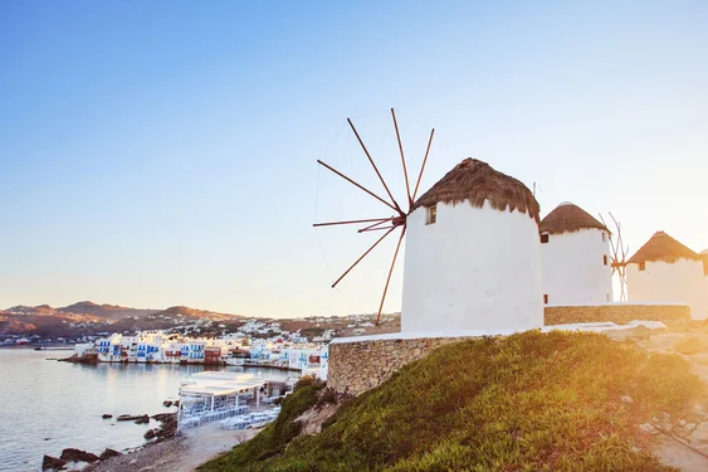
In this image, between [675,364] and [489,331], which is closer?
[675,364]

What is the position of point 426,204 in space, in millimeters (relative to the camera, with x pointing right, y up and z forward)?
(2522, 1084, 15519)

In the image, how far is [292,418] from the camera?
1541 centimetres

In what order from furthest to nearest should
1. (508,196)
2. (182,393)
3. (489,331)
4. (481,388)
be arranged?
(182,393), (508,196), (489,331), (481,388)

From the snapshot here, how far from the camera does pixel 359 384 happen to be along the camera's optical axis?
1331 cm

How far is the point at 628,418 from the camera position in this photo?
5.77m

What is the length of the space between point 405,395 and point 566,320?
14.4m

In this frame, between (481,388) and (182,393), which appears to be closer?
(481,388)

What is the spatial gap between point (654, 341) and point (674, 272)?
1989 centimetres

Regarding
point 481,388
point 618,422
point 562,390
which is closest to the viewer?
point 618,422

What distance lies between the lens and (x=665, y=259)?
82.2ft

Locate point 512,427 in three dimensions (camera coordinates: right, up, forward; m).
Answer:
(2.18, -2.63, 6.16)

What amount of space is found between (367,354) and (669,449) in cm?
865

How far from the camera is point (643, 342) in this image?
28.2 feet

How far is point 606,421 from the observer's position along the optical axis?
5720 millimetres

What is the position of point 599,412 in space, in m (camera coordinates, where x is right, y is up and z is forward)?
(3.20, -2.30, 5.86)

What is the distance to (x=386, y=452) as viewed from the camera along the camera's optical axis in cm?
703

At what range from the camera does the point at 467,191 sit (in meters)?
14.8

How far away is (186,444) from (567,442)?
24848mm

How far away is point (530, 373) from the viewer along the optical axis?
7694 millimetres

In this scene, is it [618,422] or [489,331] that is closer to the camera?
[618,422]

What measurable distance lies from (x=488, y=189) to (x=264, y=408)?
3041 cm

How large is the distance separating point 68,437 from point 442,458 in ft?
111
